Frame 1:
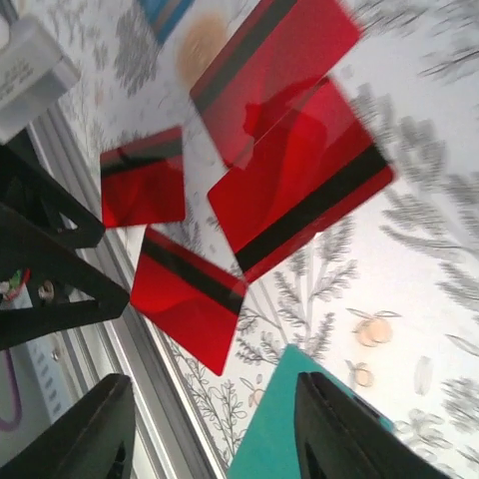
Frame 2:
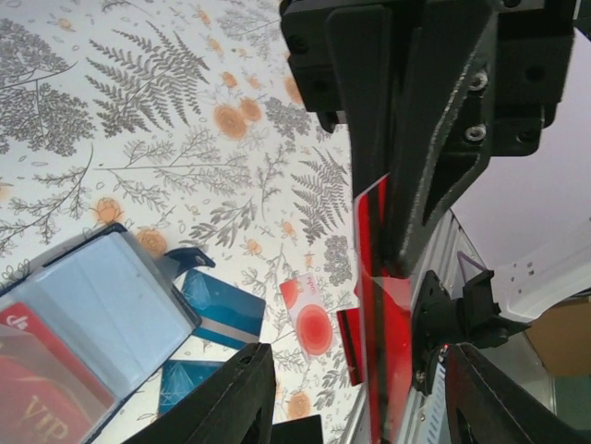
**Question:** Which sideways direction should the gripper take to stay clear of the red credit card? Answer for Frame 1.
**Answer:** left

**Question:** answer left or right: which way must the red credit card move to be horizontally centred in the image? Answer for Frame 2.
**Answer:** right

